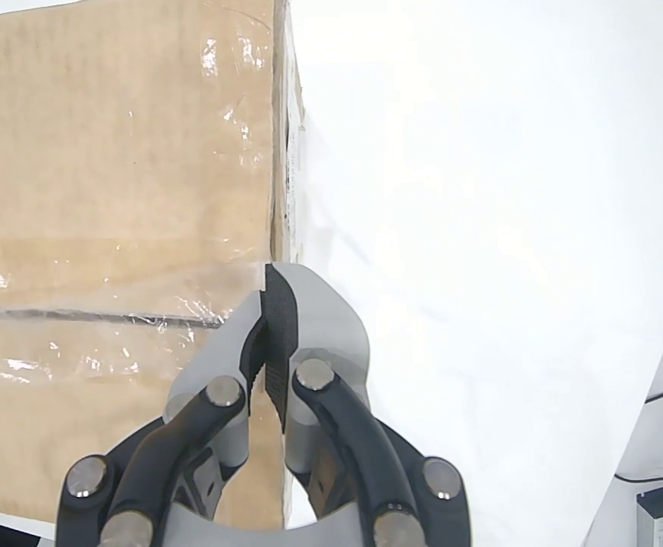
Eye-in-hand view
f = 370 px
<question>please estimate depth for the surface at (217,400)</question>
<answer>Depth: 77 mm.</answer>
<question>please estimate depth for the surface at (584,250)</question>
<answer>Depth: 313 mm.</answer>
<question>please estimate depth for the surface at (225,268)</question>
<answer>Depth: 123 mm.</answer>
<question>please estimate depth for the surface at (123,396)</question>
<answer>Depth: 137 mm.</answer>
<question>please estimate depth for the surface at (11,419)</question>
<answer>Depth: 149 mm.</answer>
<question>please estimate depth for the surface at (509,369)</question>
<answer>Depth: 331 mm.</answer>
